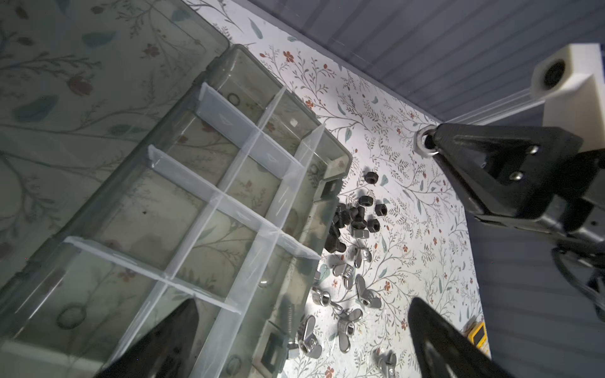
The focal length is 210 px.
Question: Give me the range from the camera to pixel <291, 13>. Answer in a sentence.
Answer: That's 362 millimeters.

Question: What is the distance between the camera and pixel <289, 221>? Answer in a sentence.
Answer: Pixel <289, 221> sits about 284 millimeters away.

Question: How far does pixel <436, 209> sit from pixel <289, 221>? Tell me briefly.
Answer: Estimated: 431 millimeters.

Question: Where along the depth axis is pixel <426, 106>, counting from the camera? Answer in a sentence.
Answer: Its depth is about 630 millimeters.

